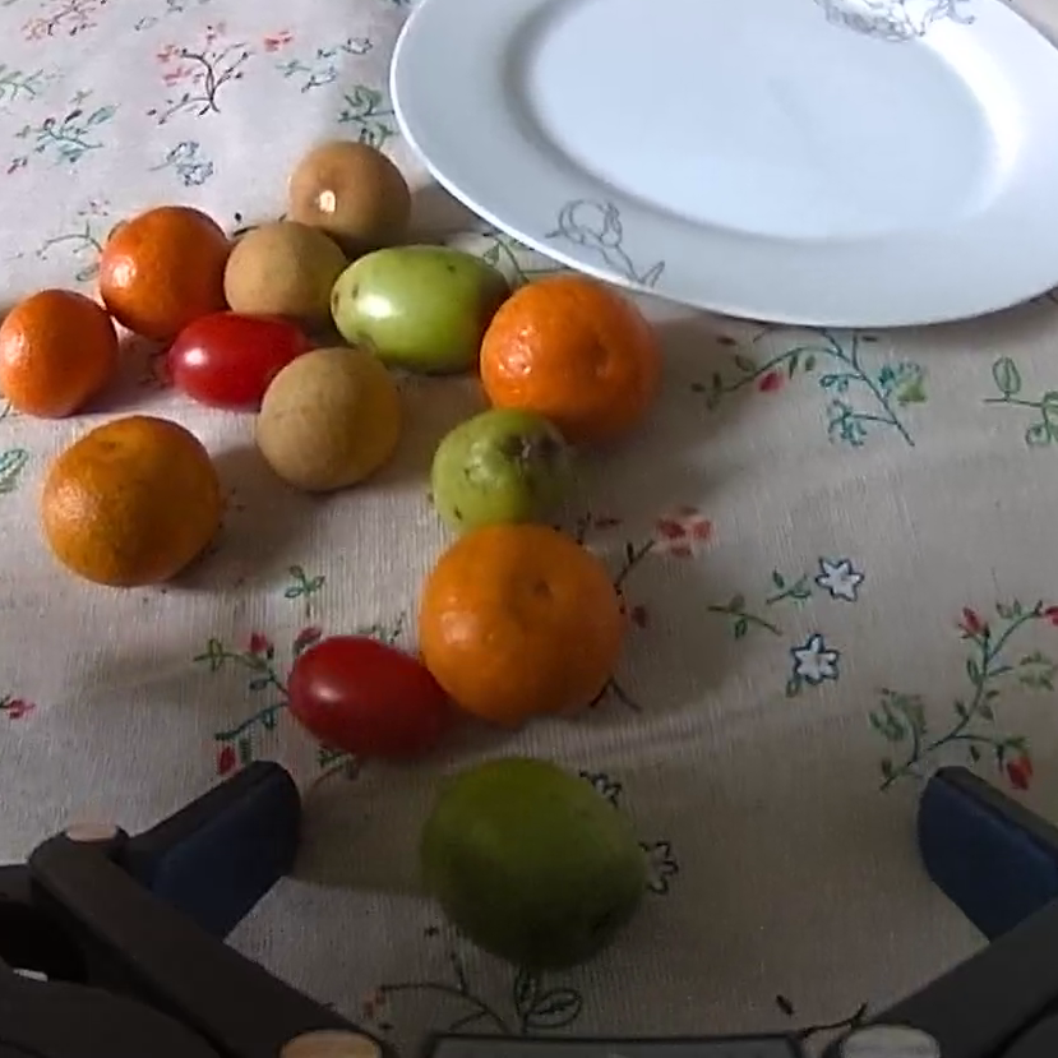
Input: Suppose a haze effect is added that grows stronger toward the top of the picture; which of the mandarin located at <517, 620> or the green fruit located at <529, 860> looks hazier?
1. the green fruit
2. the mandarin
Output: 2.
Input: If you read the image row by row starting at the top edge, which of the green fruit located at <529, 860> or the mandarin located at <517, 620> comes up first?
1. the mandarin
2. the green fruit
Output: 1.
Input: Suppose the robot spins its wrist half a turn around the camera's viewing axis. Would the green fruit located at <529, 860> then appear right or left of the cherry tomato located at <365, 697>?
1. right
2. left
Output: 2.
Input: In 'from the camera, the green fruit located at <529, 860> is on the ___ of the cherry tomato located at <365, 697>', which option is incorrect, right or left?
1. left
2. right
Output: 1.
